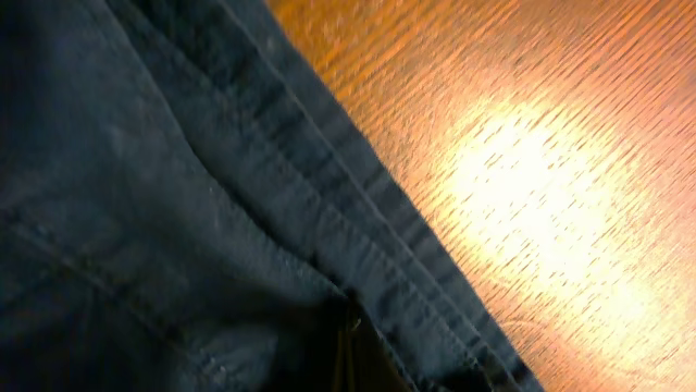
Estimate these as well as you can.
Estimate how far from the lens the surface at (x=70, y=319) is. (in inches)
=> Approximately 3.6 inches
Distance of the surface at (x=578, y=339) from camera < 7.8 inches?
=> Yes
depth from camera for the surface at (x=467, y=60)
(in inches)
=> Approximately 4.0 inches
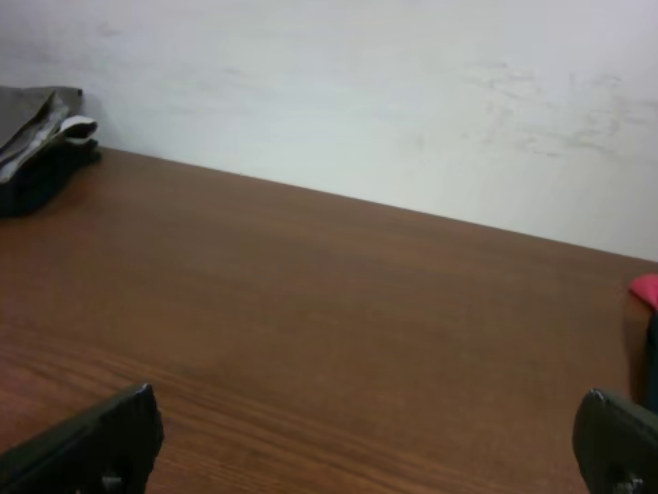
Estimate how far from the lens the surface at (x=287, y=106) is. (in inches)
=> Approximately 24.7 inches
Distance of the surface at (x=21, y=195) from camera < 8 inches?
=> No
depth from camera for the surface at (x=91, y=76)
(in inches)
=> Approximately 27.6 inches
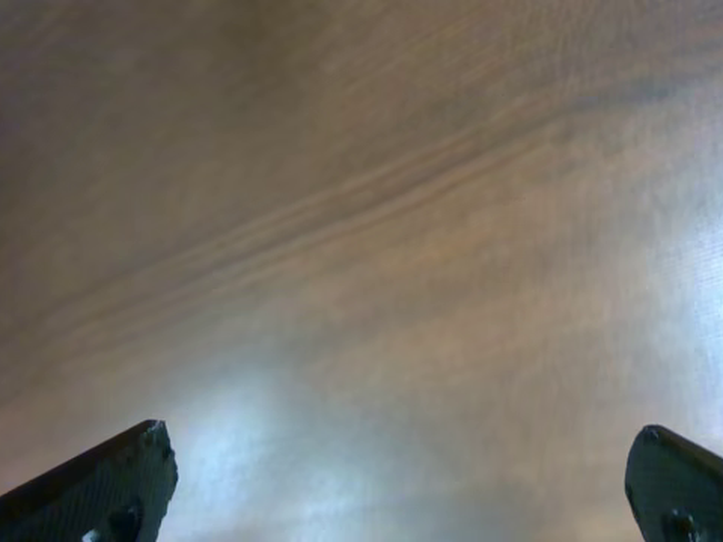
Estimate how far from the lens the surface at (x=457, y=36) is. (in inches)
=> Approximately 8.9 inches
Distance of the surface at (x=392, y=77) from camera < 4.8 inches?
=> No
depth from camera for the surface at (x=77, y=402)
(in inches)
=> Approximately 16.0 inches
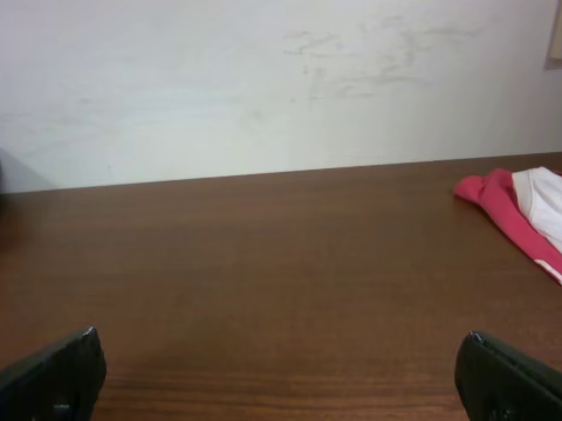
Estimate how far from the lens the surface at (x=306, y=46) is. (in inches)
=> Approximately 21.7 inches
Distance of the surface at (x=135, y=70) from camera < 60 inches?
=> Yes
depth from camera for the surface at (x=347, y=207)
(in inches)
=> Approximately 20.3 inches
